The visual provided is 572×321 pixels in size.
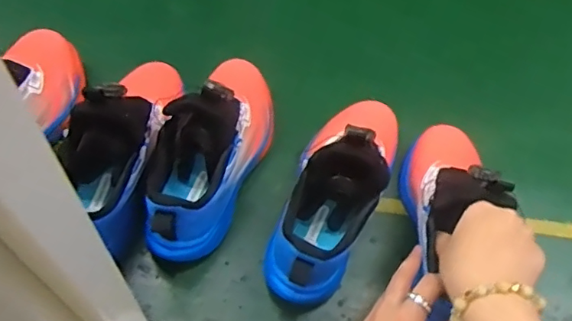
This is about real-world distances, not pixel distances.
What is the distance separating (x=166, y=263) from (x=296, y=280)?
0.496 ft

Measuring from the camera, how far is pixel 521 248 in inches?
15.78

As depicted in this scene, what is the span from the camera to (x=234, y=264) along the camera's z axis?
1.728 ft

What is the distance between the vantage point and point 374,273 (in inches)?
21.46

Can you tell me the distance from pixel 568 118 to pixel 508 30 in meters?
0.307

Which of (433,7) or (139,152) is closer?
(139,152)

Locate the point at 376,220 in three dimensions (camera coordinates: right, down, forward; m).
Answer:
(0.097, 0.065, 0.569)

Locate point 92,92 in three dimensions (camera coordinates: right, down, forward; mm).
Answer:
(-153, -53, 417)

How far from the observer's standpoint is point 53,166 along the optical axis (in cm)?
16.0

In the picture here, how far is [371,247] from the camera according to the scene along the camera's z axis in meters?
0.555

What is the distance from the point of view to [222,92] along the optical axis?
0.471m

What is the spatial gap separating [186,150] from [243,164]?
0.190ft

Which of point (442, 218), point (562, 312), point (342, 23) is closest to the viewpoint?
point (442, 218)

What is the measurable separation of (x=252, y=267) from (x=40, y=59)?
0.313 meters

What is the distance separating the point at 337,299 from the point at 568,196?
0.305 meters

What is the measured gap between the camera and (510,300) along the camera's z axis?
0.354 m

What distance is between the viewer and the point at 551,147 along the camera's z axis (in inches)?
26.03

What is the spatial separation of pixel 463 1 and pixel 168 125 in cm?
70.4

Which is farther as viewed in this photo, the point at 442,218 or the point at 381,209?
the point at 381,209

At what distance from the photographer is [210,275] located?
52.1cm

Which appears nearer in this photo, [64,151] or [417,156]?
[64,151]

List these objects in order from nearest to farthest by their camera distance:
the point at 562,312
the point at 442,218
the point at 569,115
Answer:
the point at 442,218 → the point at 562,312 → the point at 569,115

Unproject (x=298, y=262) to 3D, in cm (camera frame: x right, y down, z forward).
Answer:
(1.0, 8.3, 42.8)
